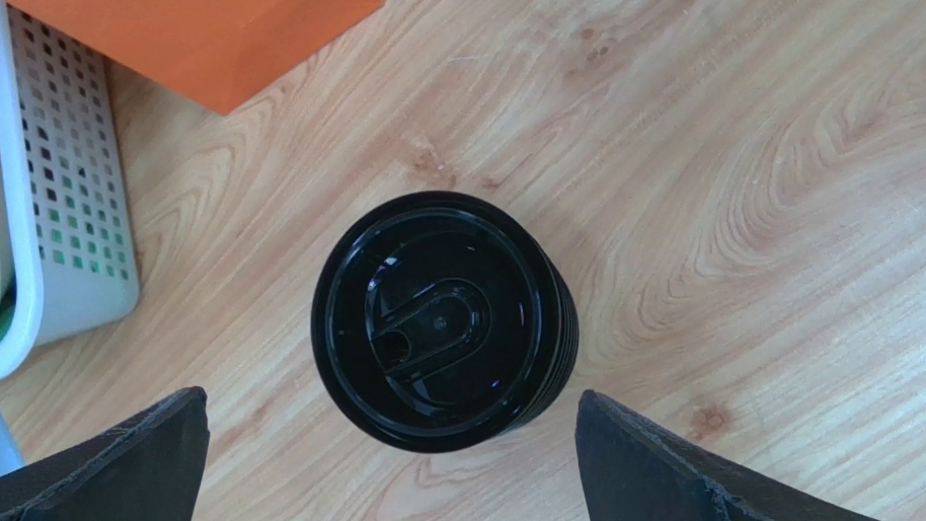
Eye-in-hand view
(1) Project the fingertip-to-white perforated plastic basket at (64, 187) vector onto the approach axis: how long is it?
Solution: 181 mm.
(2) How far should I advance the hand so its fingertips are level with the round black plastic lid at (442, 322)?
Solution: 77 mm.
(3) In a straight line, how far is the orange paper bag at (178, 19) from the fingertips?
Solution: 227 mm.
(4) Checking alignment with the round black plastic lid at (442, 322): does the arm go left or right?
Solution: Right.
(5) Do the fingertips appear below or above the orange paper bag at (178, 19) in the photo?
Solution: Below.
